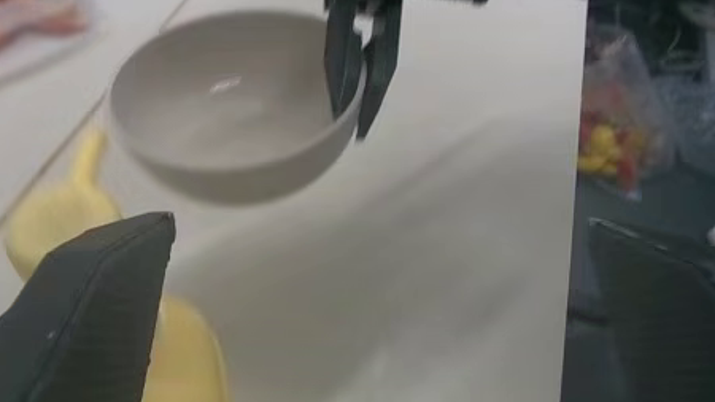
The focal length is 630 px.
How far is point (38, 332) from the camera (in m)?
0.063
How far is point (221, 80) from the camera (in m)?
0.347
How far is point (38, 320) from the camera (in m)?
0.064
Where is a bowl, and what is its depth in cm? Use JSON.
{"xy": [221, 99], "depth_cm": 34.5}
